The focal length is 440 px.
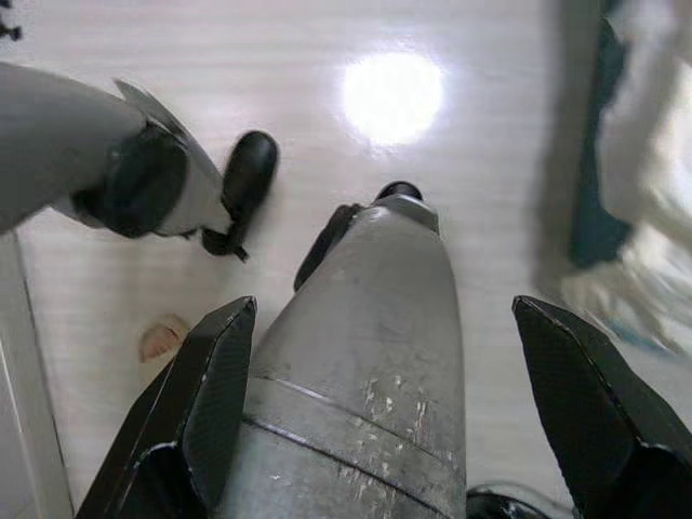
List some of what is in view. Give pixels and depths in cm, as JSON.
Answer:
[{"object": "scuffed silver-grey leg shell", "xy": [363, 378], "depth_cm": 12.7}]

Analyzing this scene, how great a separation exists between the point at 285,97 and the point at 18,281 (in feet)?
1.662

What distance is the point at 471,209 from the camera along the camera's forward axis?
61.9cm

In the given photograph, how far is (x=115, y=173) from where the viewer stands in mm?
263

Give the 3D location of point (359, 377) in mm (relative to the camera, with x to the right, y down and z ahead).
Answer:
(4, 36, 127)

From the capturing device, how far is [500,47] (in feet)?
1.834

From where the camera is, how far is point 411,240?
0.775 ft

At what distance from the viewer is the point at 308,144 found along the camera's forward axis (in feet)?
2.031

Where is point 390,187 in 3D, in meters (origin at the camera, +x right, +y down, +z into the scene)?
(0.058, -0.086, 0.574)

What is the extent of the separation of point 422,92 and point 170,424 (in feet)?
1.932

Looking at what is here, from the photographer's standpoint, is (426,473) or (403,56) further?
(403,56)

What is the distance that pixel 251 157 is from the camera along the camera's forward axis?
22.54 inches

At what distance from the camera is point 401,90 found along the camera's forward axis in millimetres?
590

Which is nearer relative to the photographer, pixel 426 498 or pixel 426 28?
pixel 426 498

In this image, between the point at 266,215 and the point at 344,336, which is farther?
the point at 266,215

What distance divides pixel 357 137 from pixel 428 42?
15.2cm

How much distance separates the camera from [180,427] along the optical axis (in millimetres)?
68

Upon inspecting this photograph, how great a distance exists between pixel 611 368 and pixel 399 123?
559mm
